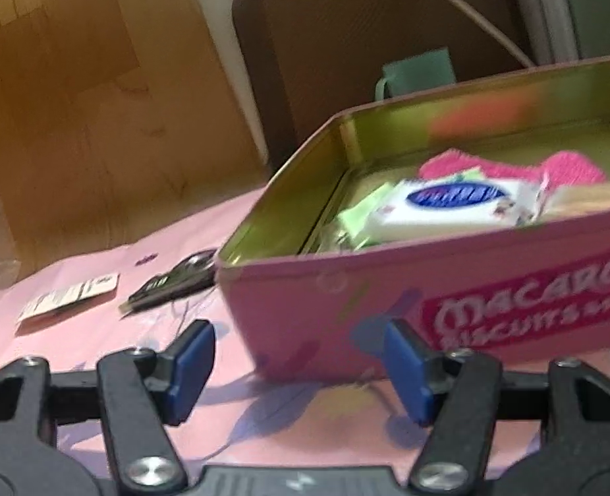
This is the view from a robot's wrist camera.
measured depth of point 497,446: 17 cm.
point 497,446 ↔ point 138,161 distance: 52 cm.
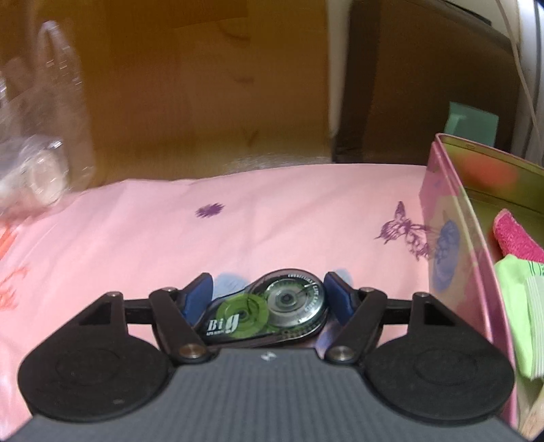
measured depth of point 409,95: 28 cm.
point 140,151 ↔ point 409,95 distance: 39 cm.
